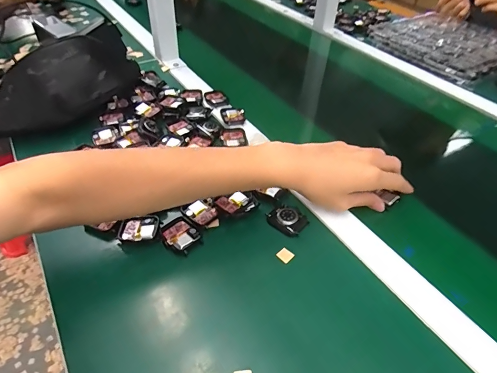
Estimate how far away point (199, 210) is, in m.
0.414
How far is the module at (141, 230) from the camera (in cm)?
40.0
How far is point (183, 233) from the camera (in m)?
0.392
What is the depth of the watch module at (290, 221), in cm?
41.7
